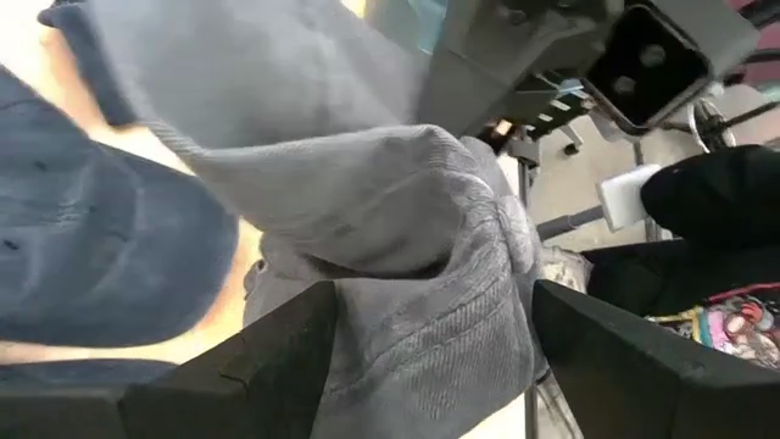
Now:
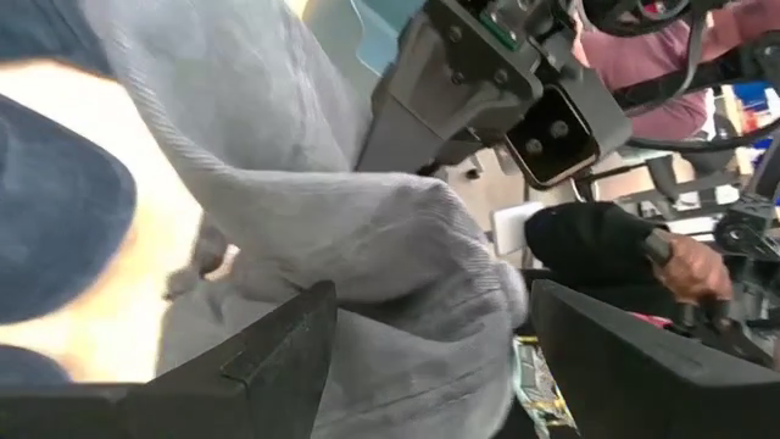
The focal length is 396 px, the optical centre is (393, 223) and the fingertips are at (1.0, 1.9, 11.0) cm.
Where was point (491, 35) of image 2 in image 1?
out of view
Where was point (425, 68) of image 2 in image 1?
[478, 11]
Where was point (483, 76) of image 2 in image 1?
[545, 6]
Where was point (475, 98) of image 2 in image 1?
[540, 32]
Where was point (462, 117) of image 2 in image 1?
[527, 56]
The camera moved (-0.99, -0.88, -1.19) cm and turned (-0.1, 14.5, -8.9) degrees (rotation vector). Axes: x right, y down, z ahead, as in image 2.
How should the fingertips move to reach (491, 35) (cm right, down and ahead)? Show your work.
In image 1: out of view, so can't triangulate
Estimated depth ≈ 15.1 cm
Right of the camera = (x - centre x) × depth / focal length = (491 - 393) × 15.1 / 396 = 3.7 cm
Down from the camera = (y - centre y) × depth / focal length = (35 - 223) × 15.1 / 396 = -7.2 cm
Offset = (right, down, depth) - fingertips = (3.7, -7.2, 15.1) - (1.0, 1.9, 11.0) = (2.7, -9.1, 4.1) cm
Between the fingers? no
